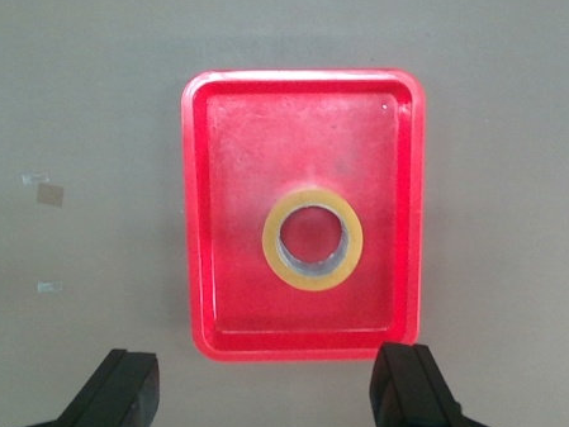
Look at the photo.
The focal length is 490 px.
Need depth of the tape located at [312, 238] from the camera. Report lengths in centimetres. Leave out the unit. 58.3
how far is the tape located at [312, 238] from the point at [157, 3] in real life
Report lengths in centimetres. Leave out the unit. 31.8
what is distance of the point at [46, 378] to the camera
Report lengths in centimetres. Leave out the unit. 62.0
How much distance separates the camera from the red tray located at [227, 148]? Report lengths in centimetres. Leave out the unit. 56.6
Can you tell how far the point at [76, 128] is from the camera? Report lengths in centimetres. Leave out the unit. 56.6
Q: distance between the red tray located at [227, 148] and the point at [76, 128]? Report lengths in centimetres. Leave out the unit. 17.4
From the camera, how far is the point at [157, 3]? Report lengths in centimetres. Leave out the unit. 54.0
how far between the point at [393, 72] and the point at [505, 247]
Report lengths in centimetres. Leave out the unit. 25.0
